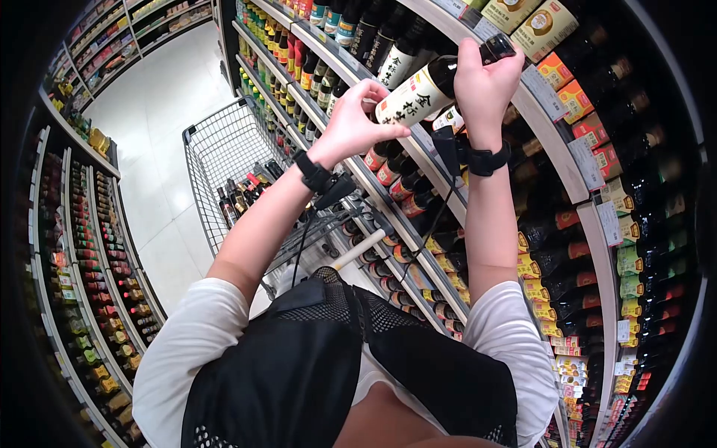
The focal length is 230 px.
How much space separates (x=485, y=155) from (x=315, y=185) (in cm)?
22.5

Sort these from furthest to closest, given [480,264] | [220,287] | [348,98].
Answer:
[480,264] → [348,98] → [220,287]

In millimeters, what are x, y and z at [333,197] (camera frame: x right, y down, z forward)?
(-47, -35, 348)

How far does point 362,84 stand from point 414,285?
3.228 feet

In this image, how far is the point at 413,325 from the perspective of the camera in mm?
274

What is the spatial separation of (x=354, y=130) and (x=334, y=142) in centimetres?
3.2

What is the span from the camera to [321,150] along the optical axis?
297 millimetres

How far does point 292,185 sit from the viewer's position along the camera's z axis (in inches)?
11.76

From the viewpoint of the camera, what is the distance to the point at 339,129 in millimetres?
296

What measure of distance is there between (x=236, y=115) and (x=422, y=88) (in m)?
0.978

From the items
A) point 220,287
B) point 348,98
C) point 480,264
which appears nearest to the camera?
point 220,287

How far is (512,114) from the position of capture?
1.079ft

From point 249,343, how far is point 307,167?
230mm

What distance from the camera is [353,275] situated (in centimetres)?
162.8

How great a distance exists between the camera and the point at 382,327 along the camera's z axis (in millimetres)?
273

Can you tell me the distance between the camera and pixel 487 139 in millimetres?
218

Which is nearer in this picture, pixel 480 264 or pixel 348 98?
pixel 348 98

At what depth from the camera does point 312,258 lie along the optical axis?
157.0cm

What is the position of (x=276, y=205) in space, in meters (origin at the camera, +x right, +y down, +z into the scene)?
(-0.119, -0.020, 0.293)

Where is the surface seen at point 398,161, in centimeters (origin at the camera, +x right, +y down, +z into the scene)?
(10.6, -18.4, 70.2)

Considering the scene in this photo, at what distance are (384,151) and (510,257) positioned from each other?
0.533m

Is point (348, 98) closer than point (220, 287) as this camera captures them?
No
